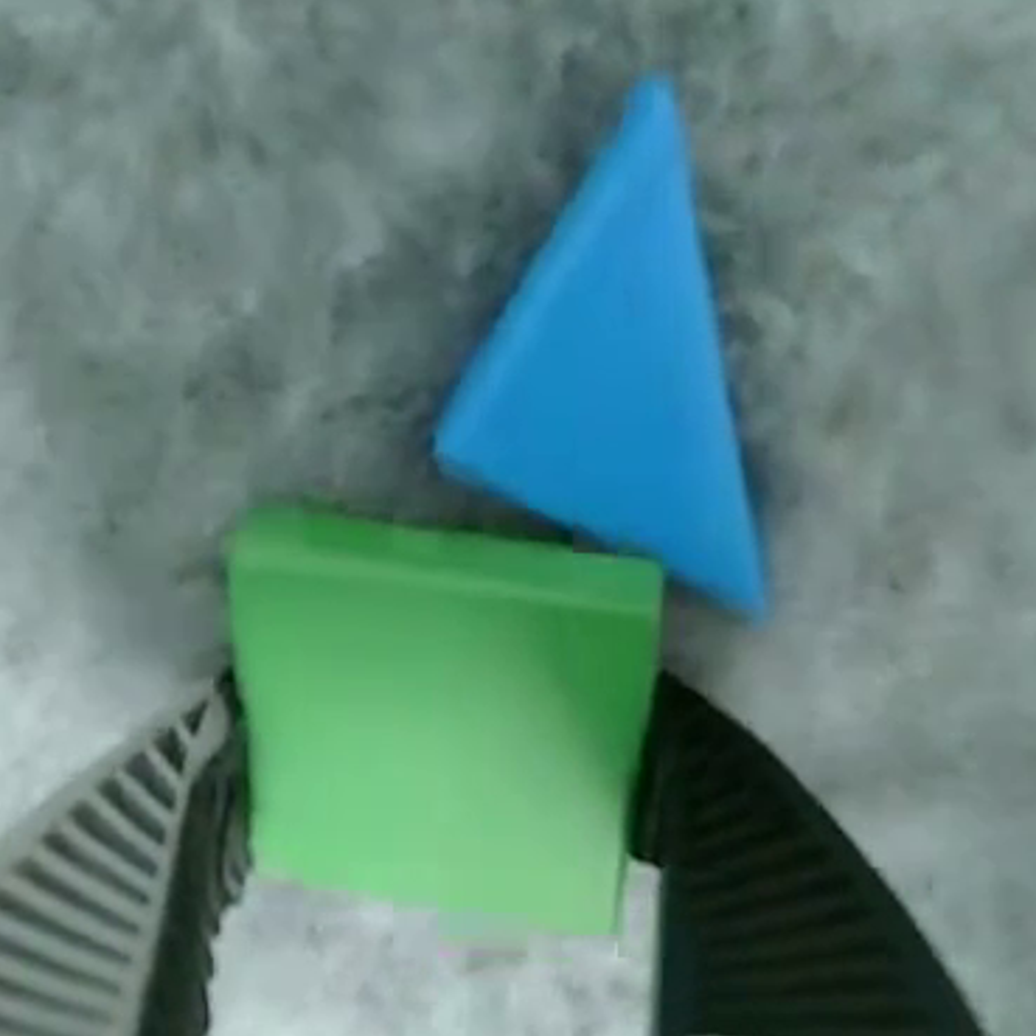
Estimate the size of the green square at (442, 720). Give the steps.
Real span ≈ 3.7 cm
Endpoints: (242, 690), (639, 751)
Span in pixels = sqrt((639 - 242)^2 + (751 - 690)^2) = 402 px
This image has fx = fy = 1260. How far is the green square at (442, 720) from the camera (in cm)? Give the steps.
Depth = focal length * real span / span in pixels = 1260 * 3.7 / 402 = 11.6 cm
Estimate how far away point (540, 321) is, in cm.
10.4
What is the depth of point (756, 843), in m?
0.098
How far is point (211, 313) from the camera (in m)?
0.111
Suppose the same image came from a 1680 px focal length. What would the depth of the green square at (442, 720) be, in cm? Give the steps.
Depth = focal length * real span / span in pixels = 1680 * 3.7 / 402 = 15.5 cm
